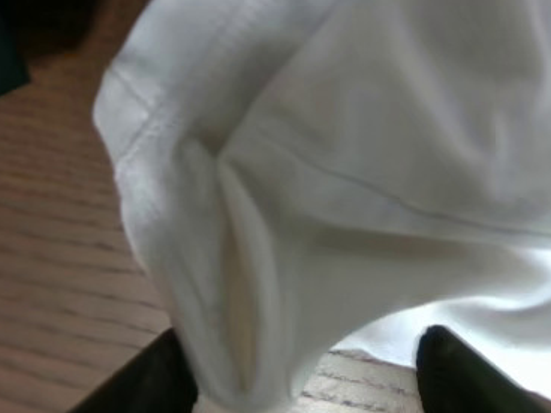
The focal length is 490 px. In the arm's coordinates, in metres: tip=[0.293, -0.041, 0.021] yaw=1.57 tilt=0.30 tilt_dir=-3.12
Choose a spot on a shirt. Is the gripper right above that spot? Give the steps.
Shirt: pixel (237, 314)
Where the gripper would land: (303, 307)
Error right in the picture: about -0.016 m
Error up in the picture: about -0.001 m
Picture right, in the arm's axes = (cos(yaw), sin(yaw)) = (cos(1.57), sin(1.57)) = (0.001, 1.000)
Picture up, in the arm's axes = (-sin(yaw), cos(yaw)) = (-1.000, 0.001)
Move = error right * picture right + error up * picture up = -0.016 * (0.001, 1.000) + (-0.001) * (-1.000, 0.001) = (0.001, -0.016) m
Target = tip + move = (0.293, -0.041) + (0.001, -0.016) = (0.294, -0.057) m
Length of the move = sqrt(0.001^2 + (-0.016)^2) = 0.016 m
Lined up (within 0.02 m)? 0.016 < 0.02, so yes
